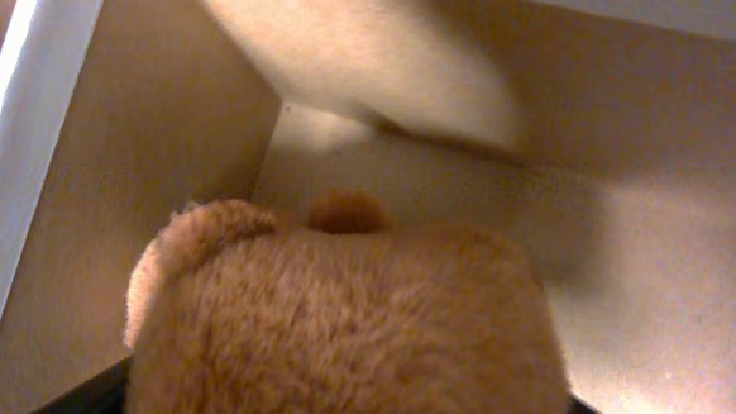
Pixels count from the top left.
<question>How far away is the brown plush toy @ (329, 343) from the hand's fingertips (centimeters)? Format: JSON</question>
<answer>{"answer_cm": 4.1}</answer>
